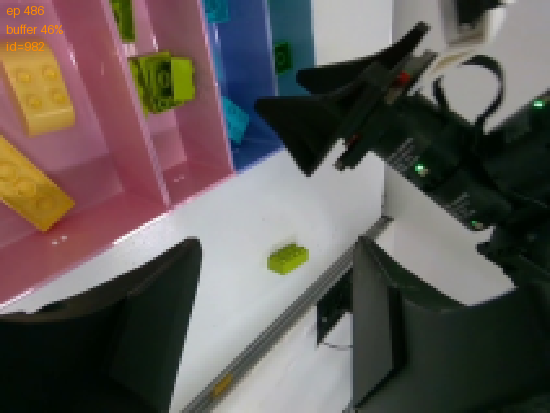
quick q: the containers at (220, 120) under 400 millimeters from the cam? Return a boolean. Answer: True
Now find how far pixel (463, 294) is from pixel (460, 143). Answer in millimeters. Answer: 790
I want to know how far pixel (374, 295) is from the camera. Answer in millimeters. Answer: 98
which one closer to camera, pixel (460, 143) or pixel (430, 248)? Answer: pixel (460, 143)
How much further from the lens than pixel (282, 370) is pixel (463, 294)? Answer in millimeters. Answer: 253
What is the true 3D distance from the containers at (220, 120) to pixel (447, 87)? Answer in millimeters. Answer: 602
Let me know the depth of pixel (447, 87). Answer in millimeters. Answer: 701
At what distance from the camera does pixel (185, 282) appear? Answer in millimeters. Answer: 127
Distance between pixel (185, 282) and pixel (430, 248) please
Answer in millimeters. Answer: 883
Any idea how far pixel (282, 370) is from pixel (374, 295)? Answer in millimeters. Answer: 598
